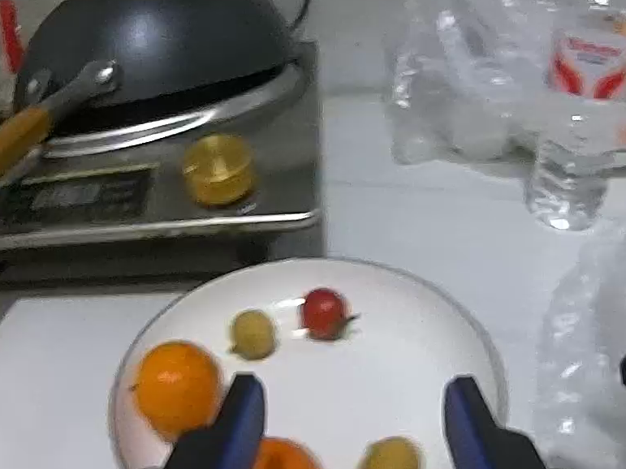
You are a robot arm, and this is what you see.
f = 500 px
> Once the picture is given a quarter turn to the left, is the red tomato at <325, 312> positioned higher or lower than the induction cooker?
Higher
> Taking max over x of the image's centre point and the upturned black wok, which would be picked, the centre or the object?
The centre
> If a person described the red tomato at <325, 312> as being to the left of the upturned black wok here, did they make an error?
Yes
> Treated as a south-up map, would the red tomato at <325, 312> lie to the north of the induction cooker?
Yes
